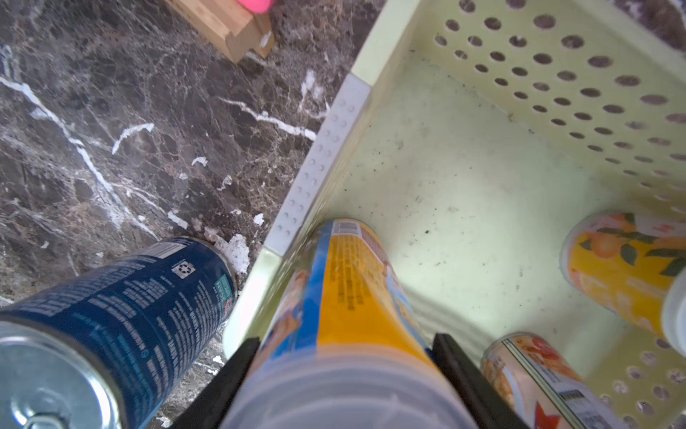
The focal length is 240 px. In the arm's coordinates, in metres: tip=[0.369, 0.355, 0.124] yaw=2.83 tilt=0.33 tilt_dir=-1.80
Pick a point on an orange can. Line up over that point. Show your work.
Orange can: pixel (622, 260)
Going straight down, the gripper lands at: (345, 261)
Error right in the picture ≈ 0.172 m
Error up in the picture ≈ 0.018 m
Picture right, in the arm's axes = (cos(yaw), sin(yaw)) = (cos(2.83), sin(2.83)) = (-0.952, 0.307)
Picture up, in the arm's axes = (-sin(yaw), cos(yaw)) = (-0.307, -0.952)
Move = error right × picture right + error up × picture up = 0.172 × (-0.952, 0.307) + 0.018 × (-0.307, -0.952) = (-0.169, 0.036) m
New position = tip + move = (0.369, 0.355) + (-0.169, 0.036) = (0.200, 0.391) m
Length of the move = √((-0.169)² + 0.036²) = 0.173 m
Lined up before moving (within 0.02 m)? 0.173 ≥ 0.02, so no
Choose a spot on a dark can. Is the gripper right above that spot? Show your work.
Dark can: pixel (105, 338)
Going straight down, the gripper lands at: (345, 261)
Error right in the picture ≈ -0.102 m
Error up in the picture ≈ 0.000 m
Picture right, in the arm's axes = (cos(yaw), sin(yaw)) = (cos(2.83), sin(2.83)) = (-0.952, 0.307)
Picture up, in the arm's axes = (-sin(yaw), cos(yaw)) = (-0.307, -0.952)
Move = error right × picture right + error up × picture up = -0.102 × (-0.952, 0.307) + 0.000 × (-0.307, -0.952) = (0.097, -0.031) m
New position = tip + move = (0.369, 0.355) + (0.097, -0.031) = (0.466, 0.324) m
Length of the move = √(0.097² + (-0.031)²) = 0.102 m
Lined up (within 0.02 m)? 0.102 ≥ 0.02, so no
